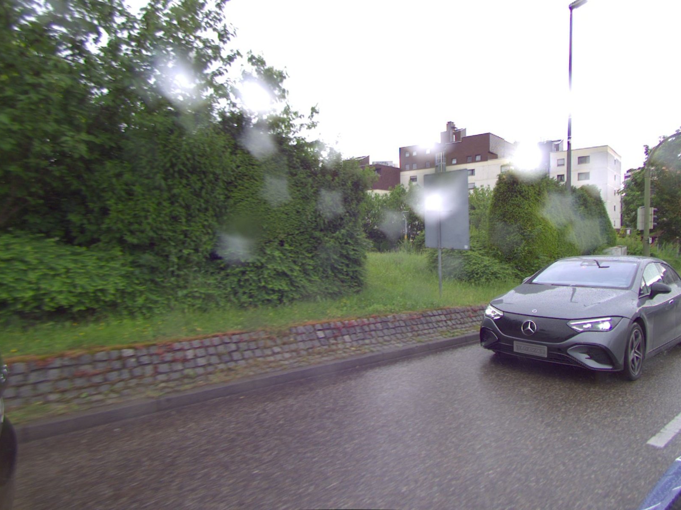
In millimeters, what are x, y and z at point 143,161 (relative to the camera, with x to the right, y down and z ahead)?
(-2774, -1269, 6003)

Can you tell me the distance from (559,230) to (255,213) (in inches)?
386

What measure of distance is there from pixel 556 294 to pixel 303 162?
5137 millimetres

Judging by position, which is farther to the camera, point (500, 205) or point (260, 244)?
point (500, 205)

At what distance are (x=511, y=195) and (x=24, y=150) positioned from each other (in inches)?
442

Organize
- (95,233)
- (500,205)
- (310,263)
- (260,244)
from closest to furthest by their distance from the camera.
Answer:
(95,233), (260,244), (310,263), (500,205)

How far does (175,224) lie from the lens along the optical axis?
653cm

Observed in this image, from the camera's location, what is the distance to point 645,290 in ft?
18.0

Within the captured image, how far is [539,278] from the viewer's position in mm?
6729

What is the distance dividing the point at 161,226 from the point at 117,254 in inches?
28.4

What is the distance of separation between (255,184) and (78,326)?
3.38m

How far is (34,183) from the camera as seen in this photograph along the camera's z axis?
6.41 m

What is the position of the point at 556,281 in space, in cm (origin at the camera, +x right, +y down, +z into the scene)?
(326, 39, 630)

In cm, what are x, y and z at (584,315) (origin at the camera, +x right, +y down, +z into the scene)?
(288, 68, 493)

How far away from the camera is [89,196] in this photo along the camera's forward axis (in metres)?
6.10

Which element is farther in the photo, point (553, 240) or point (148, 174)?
point (553, 240)

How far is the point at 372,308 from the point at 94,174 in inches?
180

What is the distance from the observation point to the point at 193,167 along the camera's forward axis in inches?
260

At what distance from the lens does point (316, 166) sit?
8799 mm

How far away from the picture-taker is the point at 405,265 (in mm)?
12909

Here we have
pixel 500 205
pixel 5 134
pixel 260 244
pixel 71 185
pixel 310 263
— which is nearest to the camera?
pixel 5 134

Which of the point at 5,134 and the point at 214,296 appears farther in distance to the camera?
the point at 214,296

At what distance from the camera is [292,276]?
7507 mm
